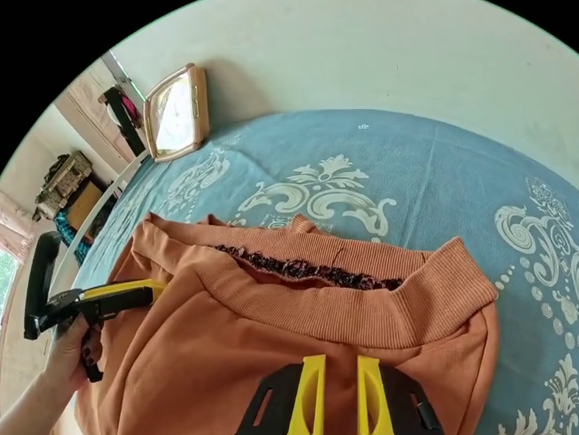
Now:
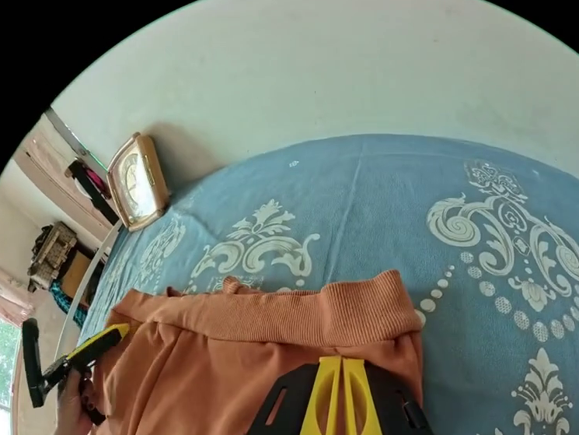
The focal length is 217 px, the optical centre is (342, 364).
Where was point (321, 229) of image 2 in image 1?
[397, 197]
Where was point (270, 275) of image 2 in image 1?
[341, 226]
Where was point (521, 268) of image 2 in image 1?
[562, 285]
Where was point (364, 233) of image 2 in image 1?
[440, 213]
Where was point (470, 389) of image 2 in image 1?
[517, 371]
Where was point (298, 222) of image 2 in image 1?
[372, 183]
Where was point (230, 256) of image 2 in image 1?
[291, 197]
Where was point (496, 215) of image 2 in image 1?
[548, 233]
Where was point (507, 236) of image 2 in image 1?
[555, 255]
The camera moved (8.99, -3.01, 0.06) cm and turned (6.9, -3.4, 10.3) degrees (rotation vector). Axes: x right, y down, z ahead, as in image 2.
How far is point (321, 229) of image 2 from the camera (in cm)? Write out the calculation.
Same point in image 1: (397, 197)
Lens distortion: too large to triangulate
Estimated depth ~ 29.5 cm
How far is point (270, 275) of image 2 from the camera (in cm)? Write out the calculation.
Same point in image 1: (341, 226)
Lens distortion: too large to triangulate
Estimated depth ~ 29.5 cm
